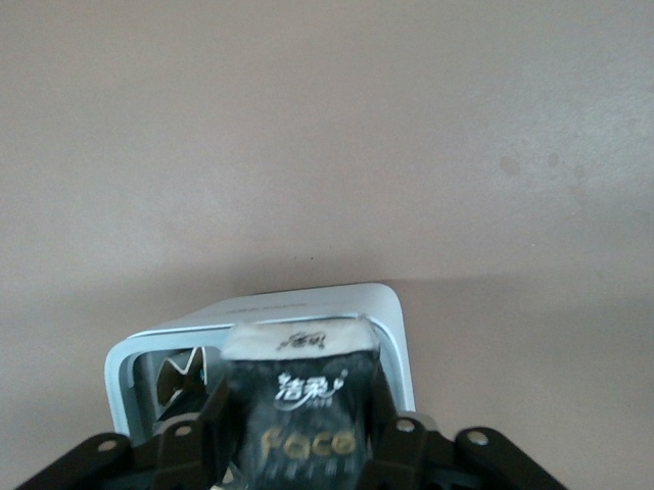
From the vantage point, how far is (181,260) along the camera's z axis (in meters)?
0.321

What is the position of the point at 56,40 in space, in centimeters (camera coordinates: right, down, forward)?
(-23.0, -17.4, 33.0)

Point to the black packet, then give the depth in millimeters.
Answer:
[302, 413], 120 millimeters

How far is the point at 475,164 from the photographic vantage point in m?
0.268

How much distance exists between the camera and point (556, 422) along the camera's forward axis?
271mm

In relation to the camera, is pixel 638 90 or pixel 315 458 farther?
pixel 638 90

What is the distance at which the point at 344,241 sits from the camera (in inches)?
11.48

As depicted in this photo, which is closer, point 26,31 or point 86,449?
point 86,449

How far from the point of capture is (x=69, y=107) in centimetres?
33.2

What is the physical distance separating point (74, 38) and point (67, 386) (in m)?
0.303

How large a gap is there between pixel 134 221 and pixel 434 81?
10.18 inches

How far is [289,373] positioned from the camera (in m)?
0.120

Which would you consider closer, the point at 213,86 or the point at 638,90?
the point at 638,90

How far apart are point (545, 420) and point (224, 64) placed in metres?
0.348

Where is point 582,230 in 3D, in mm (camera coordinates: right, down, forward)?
(167, -11, 258)

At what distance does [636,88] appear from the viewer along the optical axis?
0.804ft

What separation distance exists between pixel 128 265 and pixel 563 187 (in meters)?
0.337

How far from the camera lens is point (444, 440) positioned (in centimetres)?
11.4
